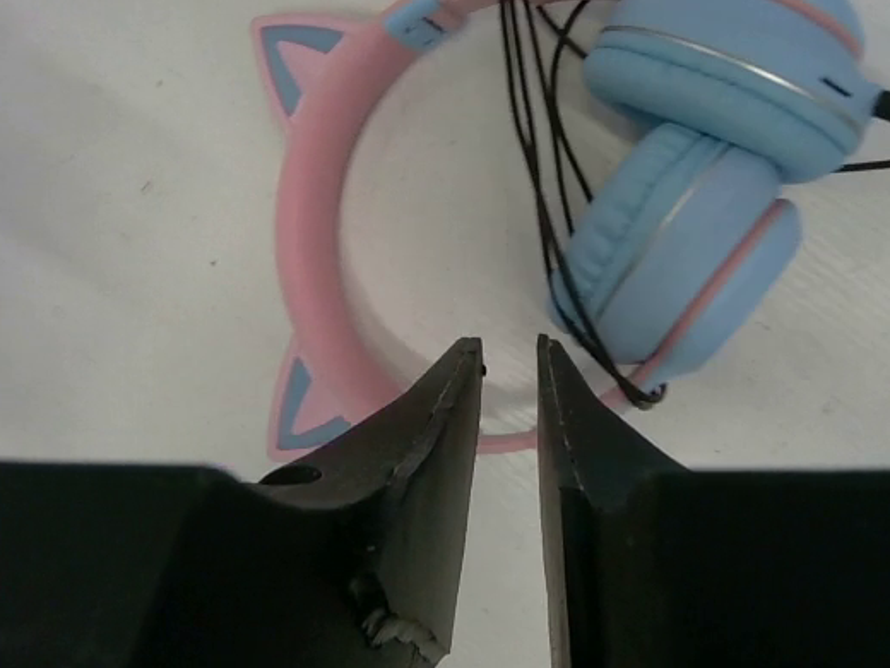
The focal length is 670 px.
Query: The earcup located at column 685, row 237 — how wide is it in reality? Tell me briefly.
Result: Something like 54 mm.
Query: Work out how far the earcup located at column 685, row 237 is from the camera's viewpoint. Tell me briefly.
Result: Looks like 184 mm.
